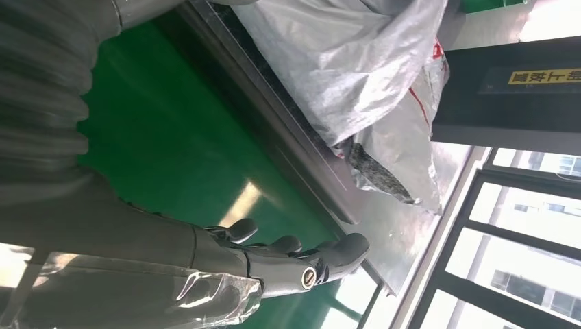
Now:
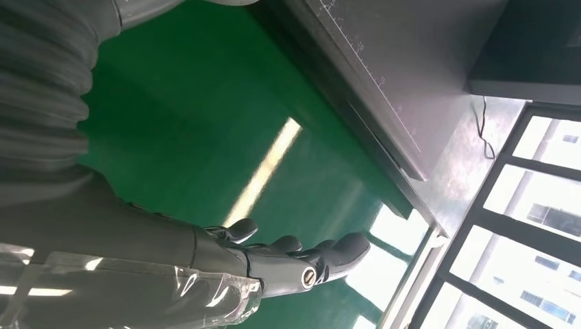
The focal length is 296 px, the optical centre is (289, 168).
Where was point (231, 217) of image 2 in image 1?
hidden
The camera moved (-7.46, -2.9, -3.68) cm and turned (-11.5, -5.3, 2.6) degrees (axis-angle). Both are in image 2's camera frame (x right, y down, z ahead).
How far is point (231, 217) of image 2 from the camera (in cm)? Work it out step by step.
Same point in image 1: hidden, so can't triangulate
Depth: about 34.9 cm
